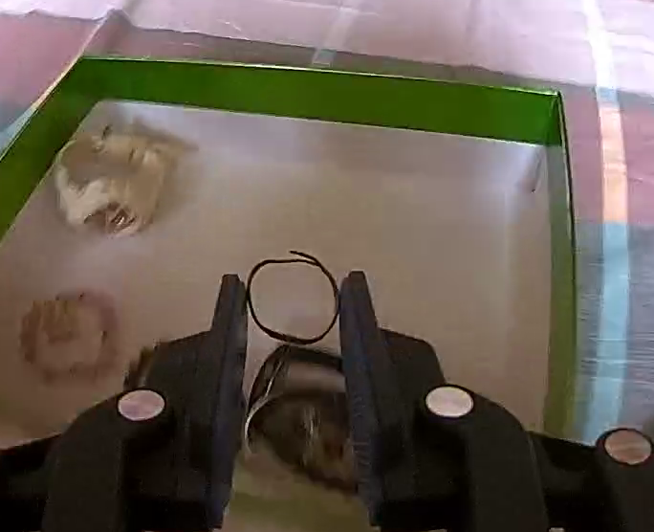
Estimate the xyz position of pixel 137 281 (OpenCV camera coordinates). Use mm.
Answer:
(-103, 11, 312)

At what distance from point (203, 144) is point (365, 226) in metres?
0.115

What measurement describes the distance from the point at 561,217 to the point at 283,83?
160mm

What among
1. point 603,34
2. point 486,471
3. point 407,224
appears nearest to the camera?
point 486,471

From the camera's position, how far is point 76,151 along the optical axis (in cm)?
31.6

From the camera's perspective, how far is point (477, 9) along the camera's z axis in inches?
17.43

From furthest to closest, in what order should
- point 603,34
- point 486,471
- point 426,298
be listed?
1. point 603,34
2. point 426,298
3. point 486,471

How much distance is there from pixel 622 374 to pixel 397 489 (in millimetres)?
229

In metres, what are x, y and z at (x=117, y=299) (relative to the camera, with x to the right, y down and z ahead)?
(-0.112, 0.021, 0.305)

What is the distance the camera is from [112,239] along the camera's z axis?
32.8 cm

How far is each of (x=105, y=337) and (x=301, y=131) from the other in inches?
6.18

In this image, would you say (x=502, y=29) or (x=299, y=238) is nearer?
(x=299, y=238)

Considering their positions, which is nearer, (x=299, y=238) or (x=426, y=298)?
(x=426, y=298)

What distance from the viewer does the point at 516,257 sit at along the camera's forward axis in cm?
30.3

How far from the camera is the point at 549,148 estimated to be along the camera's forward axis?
281mm

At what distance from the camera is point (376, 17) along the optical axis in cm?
44.3

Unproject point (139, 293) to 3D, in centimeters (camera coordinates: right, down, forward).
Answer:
(-10.0, 1.7, 30.8)

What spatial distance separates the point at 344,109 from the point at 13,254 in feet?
0.664

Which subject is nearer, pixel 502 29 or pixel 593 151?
pixel 593 151

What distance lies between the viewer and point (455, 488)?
73 millimetres

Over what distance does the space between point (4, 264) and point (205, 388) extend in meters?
0.255

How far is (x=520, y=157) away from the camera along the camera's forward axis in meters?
0.306

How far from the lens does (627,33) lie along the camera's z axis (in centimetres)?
40.9
